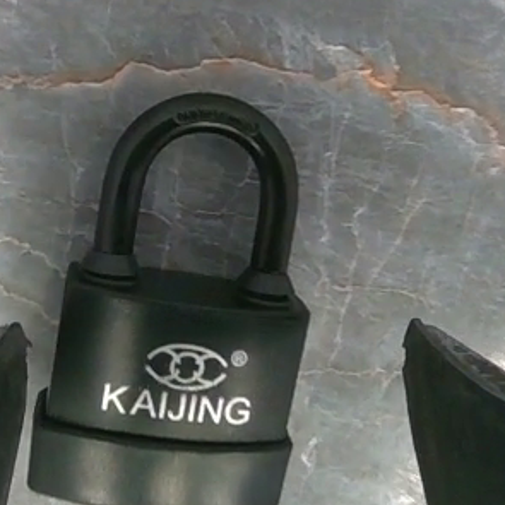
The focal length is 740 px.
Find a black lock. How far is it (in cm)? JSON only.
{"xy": [163, 406], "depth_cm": 15.0}
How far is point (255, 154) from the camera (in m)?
0.153
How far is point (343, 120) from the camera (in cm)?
16.5
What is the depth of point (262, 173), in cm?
15.4
